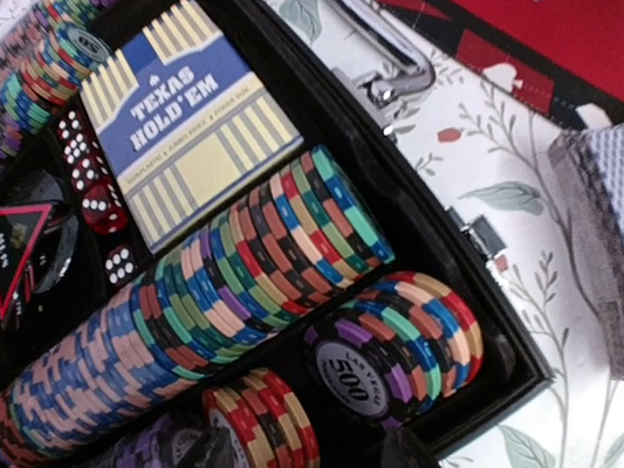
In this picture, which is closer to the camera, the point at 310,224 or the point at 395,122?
the point at 310,224

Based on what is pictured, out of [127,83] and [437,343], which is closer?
[437,343]

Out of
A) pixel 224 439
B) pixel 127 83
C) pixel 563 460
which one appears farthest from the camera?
pixel 127 83

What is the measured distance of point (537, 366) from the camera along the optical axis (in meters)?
0.090

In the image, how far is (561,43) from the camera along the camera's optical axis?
0.136m

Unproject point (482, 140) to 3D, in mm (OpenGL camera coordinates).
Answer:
(64, 35, -138)

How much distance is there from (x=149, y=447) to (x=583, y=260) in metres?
0.158

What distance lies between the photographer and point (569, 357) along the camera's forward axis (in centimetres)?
11.6

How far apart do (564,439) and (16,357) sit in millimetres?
234

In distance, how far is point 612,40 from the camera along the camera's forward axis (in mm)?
130

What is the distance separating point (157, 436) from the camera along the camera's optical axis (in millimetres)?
103

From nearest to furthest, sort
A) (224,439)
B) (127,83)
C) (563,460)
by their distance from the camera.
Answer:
(224,439)
(563,460)
(127,83)

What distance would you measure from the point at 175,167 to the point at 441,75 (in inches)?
4.29

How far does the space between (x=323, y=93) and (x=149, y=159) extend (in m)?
0.069

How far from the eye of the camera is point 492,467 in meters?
0.115

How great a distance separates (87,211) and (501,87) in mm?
174

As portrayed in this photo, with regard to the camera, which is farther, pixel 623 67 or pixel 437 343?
pixel 623 67

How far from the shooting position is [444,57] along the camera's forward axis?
0.148m

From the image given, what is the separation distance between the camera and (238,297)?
10.2cm

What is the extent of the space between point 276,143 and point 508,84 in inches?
3.72

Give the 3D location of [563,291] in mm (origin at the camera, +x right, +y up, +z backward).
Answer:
(89, -20, -122)

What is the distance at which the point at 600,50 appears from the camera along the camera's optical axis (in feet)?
0.430

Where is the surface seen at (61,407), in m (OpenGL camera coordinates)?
(-0.083, -0.057, -0.106)
